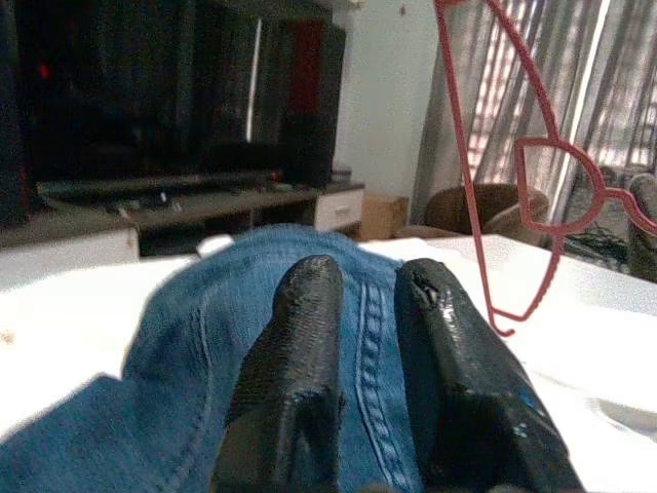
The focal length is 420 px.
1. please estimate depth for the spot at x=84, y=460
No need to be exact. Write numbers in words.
Fourteen centimetres
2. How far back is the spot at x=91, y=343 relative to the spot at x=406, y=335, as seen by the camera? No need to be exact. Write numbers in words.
Twenty-three centimetres
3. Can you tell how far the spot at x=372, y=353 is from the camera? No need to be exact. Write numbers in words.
Fifteen centimetres
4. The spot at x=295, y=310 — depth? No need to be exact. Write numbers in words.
Seven centimetres
